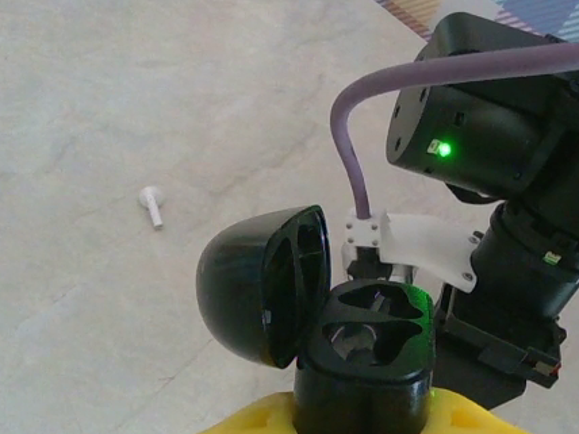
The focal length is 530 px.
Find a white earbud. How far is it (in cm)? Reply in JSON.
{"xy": [150, 206], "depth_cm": 36.0}
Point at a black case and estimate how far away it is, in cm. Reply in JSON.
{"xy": [367, 350], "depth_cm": 8.2}
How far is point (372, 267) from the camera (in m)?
0.290
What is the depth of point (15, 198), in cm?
33.5
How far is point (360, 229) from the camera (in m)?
0.279
